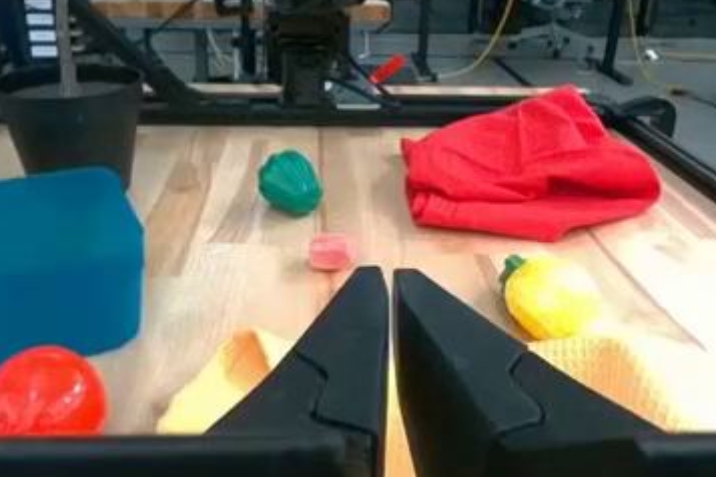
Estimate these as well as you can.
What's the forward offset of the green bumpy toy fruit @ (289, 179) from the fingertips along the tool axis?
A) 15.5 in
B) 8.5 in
A
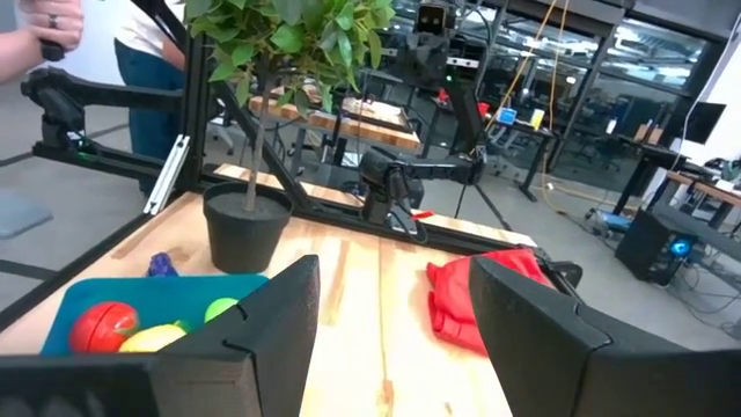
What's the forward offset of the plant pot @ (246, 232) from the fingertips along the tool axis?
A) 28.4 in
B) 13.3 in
B
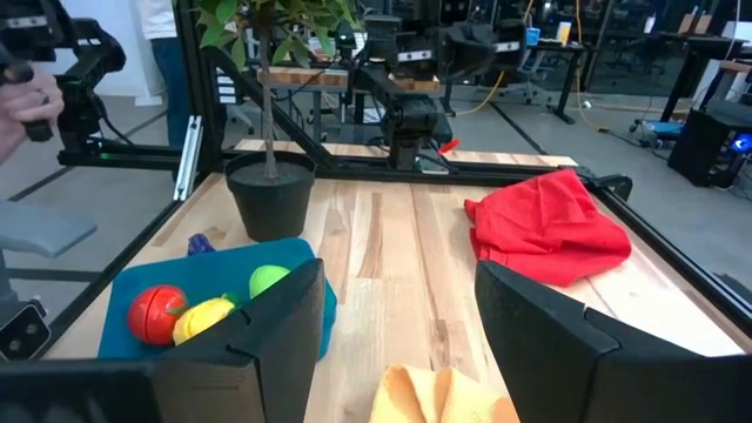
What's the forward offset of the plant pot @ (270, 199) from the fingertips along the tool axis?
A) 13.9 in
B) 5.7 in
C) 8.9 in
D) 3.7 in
A
